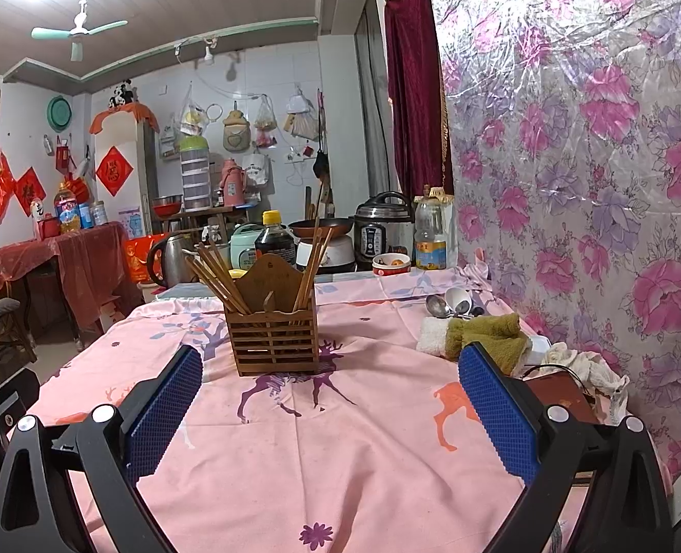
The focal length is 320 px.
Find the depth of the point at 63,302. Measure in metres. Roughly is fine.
It's roughly 1.38 m from the lens.
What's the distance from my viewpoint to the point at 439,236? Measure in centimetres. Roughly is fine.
It's 97 cm away.
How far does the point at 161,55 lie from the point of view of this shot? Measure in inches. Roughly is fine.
Roughly 75 in.
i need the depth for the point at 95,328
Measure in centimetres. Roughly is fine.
Close to 172 cm.
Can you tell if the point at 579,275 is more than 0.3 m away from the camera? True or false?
true
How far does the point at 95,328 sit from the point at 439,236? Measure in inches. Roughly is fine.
It's about 88 in.
